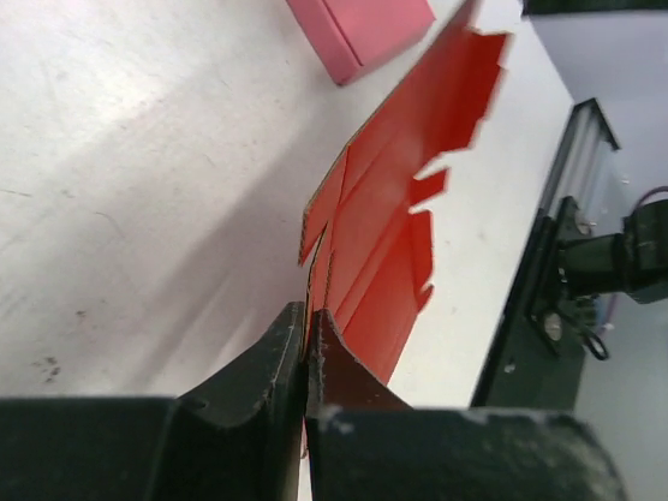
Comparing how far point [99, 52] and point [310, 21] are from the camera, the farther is point [310, 21].
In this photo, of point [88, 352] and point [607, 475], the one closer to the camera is point [607, 475].
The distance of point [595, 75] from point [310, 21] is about 519 mm.
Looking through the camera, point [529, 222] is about 506 mm away.
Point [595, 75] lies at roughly 672 mm from the camera.
